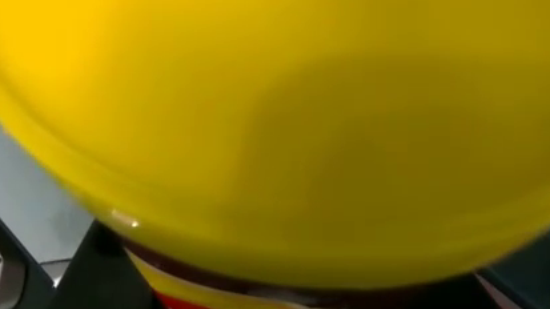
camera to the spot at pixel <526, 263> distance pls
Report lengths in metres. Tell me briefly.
Approximately 0.260 m.
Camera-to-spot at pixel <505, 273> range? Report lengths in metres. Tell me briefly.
Maybe 0.258 m.
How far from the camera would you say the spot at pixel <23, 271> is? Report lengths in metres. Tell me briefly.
Around 0.392 m.
